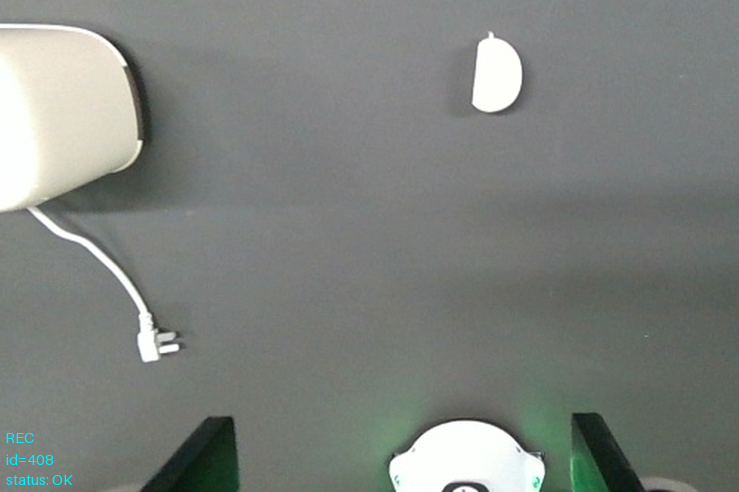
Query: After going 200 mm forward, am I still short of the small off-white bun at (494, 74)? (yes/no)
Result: yes
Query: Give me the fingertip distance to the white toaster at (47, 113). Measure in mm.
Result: 418 mm
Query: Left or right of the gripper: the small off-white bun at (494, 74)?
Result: right
